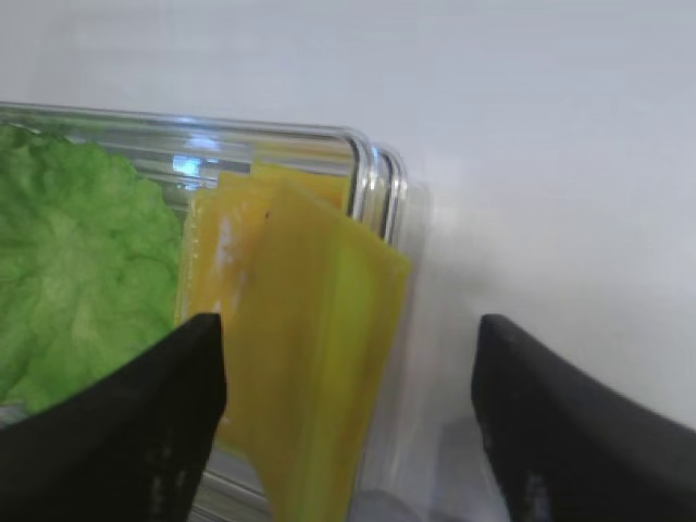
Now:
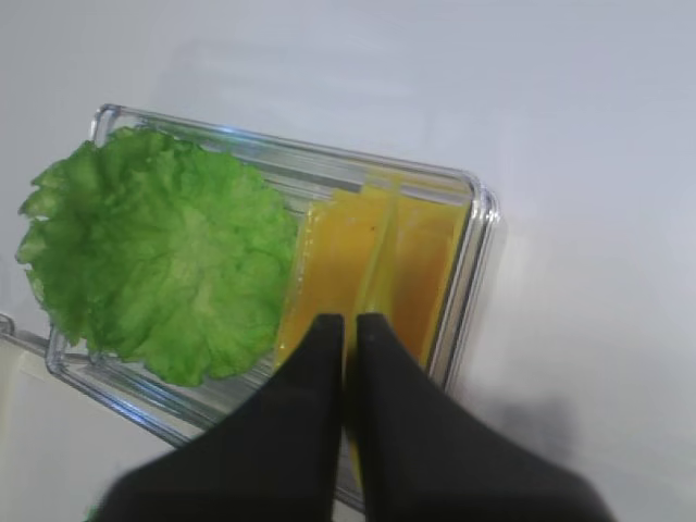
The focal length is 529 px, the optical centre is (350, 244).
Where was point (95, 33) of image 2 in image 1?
out of view
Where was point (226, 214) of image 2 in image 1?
[100, 217]
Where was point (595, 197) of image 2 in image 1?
[528, 152]
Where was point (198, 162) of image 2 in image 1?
[61, 157]
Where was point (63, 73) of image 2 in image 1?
out of view
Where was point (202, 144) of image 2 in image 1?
[68, 134]
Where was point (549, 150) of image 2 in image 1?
[471, 101]
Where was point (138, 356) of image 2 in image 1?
[15, 398]
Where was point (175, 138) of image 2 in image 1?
[34, 131]
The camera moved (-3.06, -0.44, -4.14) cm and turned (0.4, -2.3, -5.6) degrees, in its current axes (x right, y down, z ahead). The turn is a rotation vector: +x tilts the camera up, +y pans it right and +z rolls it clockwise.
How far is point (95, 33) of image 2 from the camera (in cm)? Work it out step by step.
Match in image 1: out of view, so can't triangulate
Estimated depth: about 37.6 cm
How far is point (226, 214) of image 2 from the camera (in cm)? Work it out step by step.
Match in image 1: (100, 217)
Lens distortion: small
Without the rotation = (100, 217) rotated by (-0.4, 2.3, 5.6) degrees = (129, 198)
Parallax in x = 129 - 226 = -97 px
Pixels from centre = 129 - 350 = -221 px
Depth = (focal length * move right - pixels from centre * move ahead) / parallax = (529 * (-3.06) - (-221) * (-4.14)) / (-97) = (-1618.74 - 914.94) / (-97) = -2533.68 / (-97) = 26.1 cm
